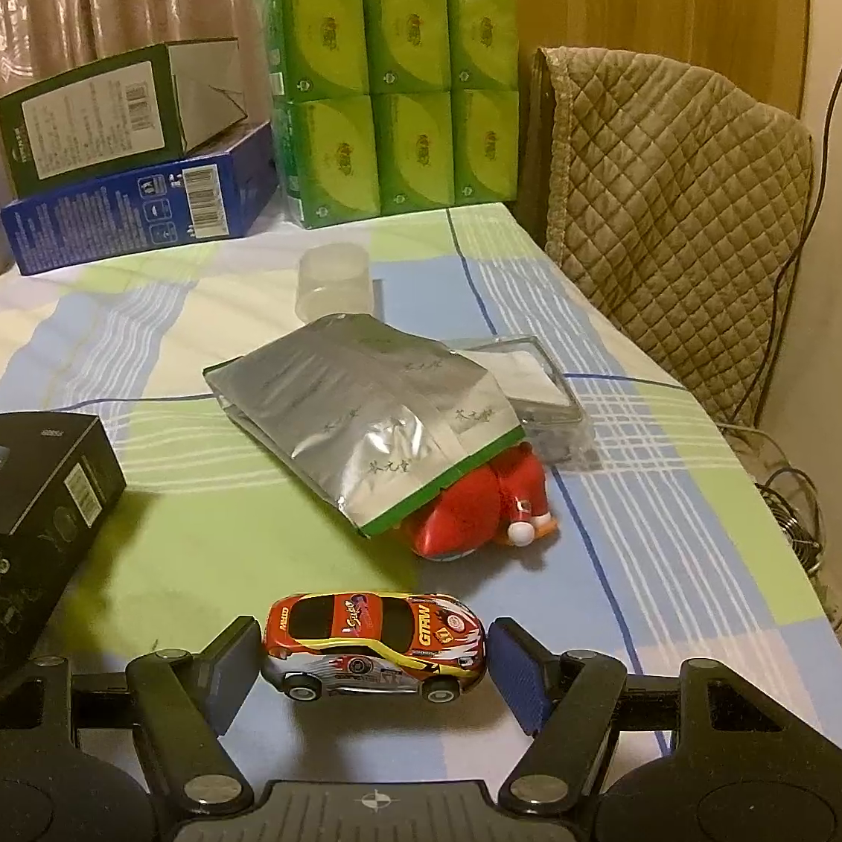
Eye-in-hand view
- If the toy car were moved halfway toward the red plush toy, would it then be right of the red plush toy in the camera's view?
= no
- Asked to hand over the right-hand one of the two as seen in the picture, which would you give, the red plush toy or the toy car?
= the red plush toy
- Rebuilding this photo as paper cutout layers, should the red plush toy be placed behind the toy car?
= yes
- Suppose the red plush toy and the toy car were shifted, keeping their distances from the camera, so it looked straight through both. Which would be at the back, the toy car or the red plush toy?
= the red plush toy
